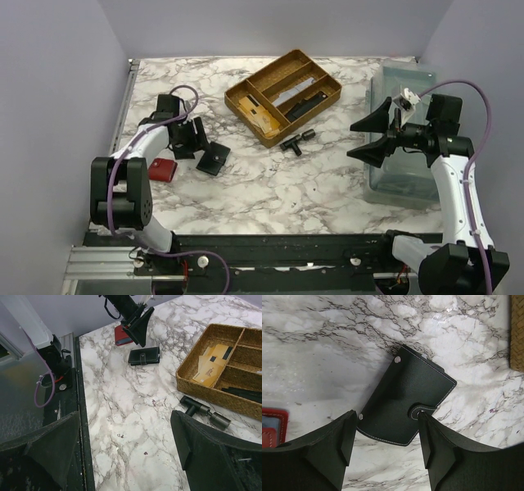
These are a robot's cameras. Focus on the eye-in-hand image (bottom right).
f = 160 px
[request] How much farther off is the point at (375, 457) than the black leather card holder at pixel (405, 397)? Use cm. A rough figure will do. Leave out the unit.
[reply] 6
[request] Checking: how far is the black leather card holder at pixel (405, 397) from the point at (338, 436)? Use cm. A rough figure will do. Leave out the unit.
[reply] 8
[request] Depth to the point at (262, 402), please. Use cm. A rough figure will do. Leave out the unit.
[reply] 14
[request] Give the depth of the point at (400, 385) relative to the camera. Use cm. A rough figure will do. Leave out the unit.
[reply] 16
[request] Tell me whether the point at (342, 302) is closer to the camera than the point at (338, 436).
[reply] no
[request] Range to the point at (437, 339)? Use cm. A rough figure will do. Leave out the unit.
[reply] 18
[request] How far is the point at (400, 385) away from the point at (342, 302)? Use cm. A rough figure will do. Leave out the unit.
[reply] 9
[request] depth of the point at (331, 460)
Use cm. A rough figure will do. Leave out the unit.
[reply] 9
